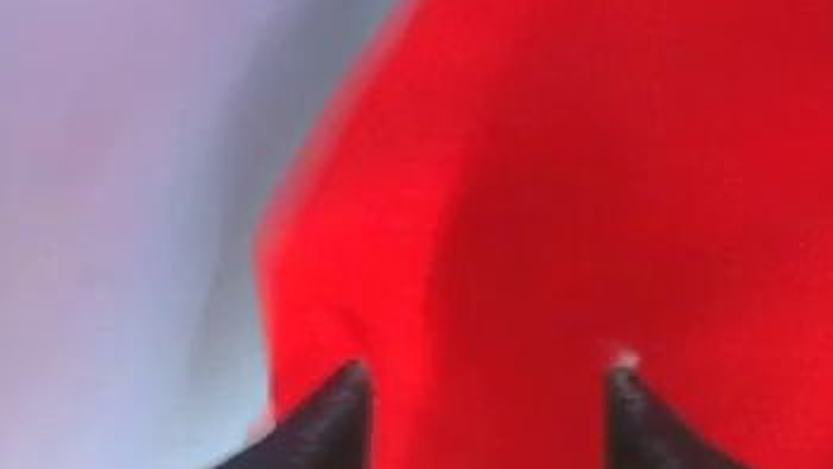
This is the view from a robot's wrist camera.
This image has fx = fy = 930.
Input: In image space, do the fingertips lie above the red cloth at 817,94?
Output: no
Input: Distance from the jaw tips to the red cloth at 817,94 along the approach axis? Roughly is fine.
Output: 0.06 meters
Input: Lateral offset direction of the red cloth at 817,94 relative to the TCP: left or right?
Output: right
